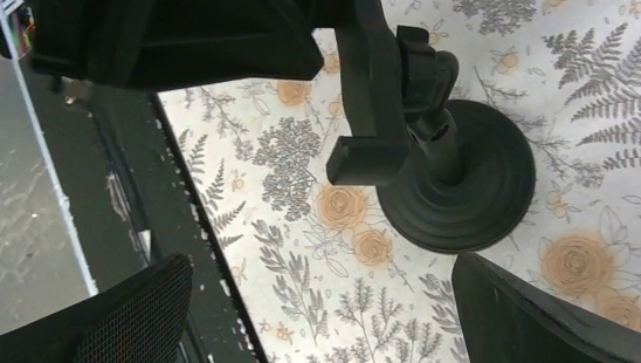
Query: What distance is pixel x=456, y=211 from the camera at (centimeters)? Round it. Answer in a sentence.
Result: Looking through the camera, pixel x=456, y=211 is about 35 centimeters away.
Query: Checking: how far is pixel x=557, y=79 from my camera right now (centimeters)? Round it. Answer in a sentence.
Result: The camera is separated from pixel x=557, y=79 by 36 centimeters.
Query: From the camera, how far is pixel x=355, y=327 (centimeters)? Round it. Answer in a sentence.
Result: The estimated depth of pixel x=355, y=327 from the camera is 38 centimeters.
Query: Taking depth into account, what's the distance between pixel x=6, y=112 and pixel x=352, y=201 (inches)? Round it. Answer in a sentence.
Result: The distance from pixel x=6, y=112 to pixel x=352, y=201 is 15 inches.
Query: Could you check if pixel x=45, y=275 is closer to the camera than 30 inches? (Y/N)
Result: Y
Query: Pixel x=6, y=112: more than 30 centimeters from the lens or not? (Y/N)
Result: Y
